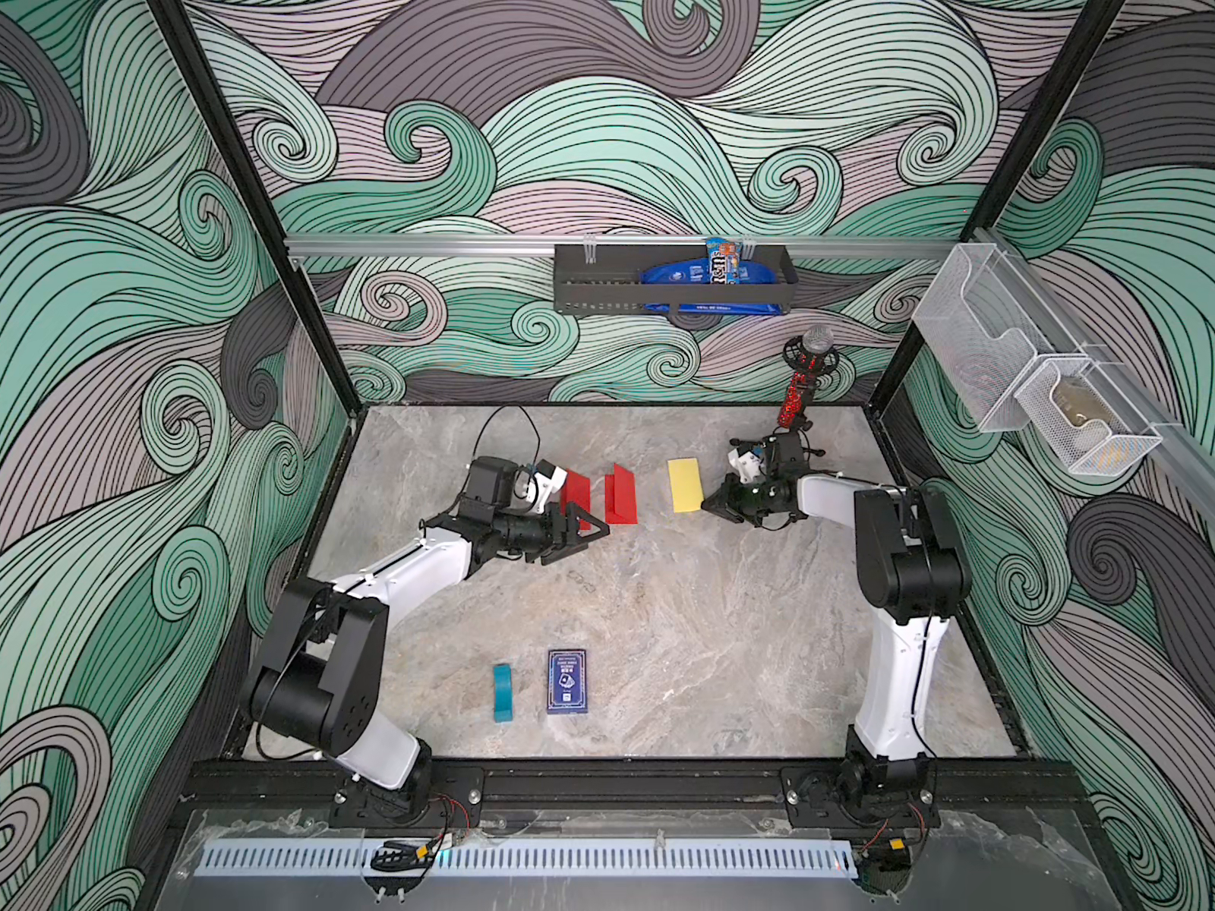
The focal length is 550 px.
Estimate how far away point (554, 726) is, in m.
0.808
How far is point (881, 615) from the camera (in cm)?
59.5
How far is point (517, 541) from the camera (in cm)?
76.1
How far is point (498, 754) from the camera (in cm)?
78.7
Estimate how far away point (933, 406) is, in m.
1.088
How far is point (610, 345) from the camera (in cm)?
116.4
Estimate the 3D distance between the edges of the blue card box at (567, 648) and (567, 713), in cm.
9.1
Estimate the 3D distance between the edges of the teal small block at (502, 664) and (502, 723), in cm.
8.2
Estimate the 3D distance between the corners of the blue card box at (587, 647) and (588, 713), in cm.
9.3
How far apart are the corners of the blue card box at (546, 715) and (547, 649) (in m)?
0.093
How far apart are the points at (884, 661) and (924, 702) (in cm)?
6.0
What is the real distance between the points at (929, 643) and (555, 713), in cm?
50.6
